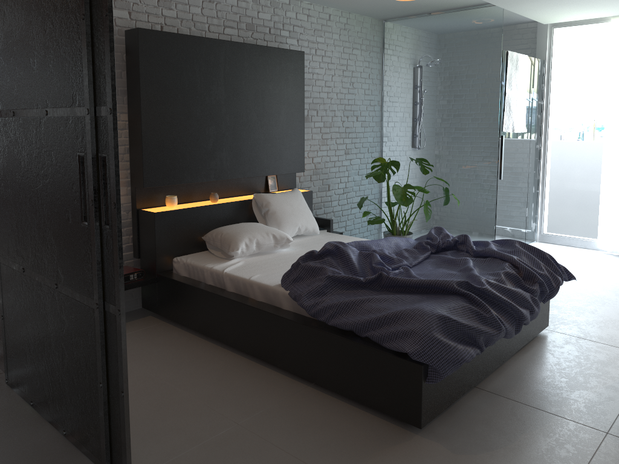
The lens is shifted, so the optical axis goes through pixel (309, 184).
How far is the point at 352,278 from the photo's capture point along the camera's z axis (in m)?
2.91

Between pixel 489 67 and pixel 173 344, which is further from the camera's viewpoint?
pixel 489 67

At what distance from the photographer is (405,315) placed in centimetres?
252

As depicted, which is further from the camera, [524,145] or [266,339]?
[524,145]

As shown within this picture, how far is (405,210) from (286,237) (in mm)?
2475

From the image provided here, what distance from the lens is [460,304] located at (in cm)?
260

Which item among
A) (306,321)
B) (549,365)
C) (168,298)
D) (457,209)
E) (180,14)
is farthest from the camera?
(457,209)

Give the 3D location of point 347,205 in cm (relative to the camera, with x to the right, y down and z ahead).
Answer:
(41, 23, 584)

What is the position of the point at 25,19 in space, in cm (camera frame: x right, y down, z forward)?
(-121, -70, 227)

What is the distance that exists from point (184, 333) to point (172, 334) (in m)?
0.08

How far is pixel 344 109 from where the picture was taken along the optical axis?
567 cm

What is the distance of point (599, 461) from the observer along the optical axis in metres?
2.21

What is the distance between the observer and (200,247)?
405 cm

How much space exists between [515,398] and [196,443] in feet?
5.22

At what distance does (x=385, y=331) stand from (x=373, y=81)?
13.1ft

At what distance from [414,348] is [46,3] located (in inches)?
82.9

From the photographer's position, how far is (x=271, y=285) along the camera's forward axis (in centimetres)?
317

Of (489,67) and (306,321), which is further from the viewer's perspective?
(489,67)

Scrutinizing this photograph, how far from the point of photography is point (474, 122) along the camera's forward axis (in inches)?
214

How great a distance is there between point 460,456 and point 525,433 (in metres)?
0.38

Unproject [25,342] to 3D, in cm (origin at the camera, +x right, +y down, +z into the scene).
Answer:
(-139, 77, 261)

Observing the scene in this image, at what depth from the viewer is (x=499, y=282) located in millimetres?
2906

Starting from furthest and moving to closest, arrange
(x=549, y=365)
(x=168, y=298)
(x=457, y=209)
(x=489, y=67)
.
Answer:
1. (x=457, y=209)
2. (x=489, y=67)
3. (x=168, y=298)
4. (x=549, y=365)
